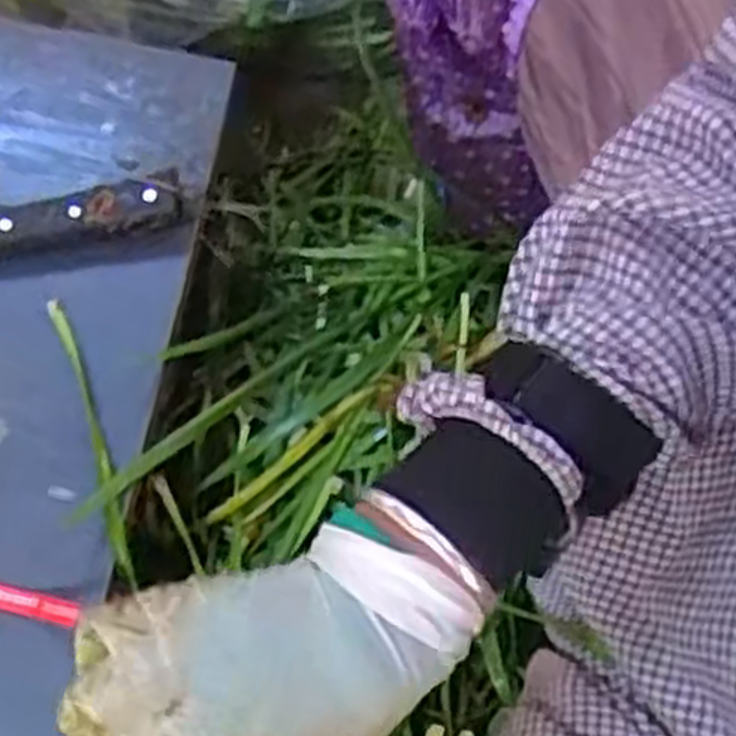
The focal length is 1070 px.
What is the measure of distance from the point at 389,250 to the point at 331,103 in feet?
1.133

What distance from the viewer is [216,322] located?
0.702 m

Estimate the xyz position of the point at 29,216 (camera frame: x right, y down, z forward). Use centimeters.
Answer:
(-18.9, -8.4, 59.9)

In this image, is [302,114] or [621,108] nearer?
[621,108]

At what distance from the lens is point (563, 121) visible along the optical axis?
1.787ft

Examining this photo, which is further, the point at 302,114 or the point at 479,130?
the point at 302,114

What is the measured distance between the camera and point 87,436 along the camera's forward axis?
0.580 m

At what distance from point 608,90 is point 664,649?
26.7 cm

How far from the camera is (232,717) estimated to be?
328 millimetres

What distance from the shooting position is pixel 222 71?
65.4cm

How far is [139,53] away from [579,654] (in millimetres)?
427

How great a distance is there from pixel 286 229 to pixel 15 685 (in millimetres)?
450

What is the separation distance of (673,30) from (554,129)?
70mm

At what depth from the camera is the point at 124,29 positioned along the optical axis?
81.8 centimetres

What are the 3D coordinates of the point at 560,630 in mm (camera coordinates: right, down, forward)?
(95, 130, 520)

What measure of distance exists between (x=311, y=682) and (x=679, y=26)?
0.365m

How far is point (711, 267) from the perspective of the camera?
1.227 feet

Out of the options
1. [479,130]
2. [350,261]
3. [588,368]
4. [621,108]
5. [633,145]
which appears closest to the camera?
[588,368]

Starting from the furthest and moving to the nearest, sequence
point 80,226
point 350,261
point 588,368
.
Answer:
point 350,261
point 80,226
point 588,368

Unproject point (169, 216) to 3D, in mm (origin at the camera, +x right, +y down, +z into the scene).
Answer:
(-111, -84, 603)

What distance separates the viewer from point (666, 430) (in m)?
0.372

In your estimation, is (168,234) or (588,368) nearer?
(588,368)

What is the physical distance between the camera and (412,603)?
1.121 feet
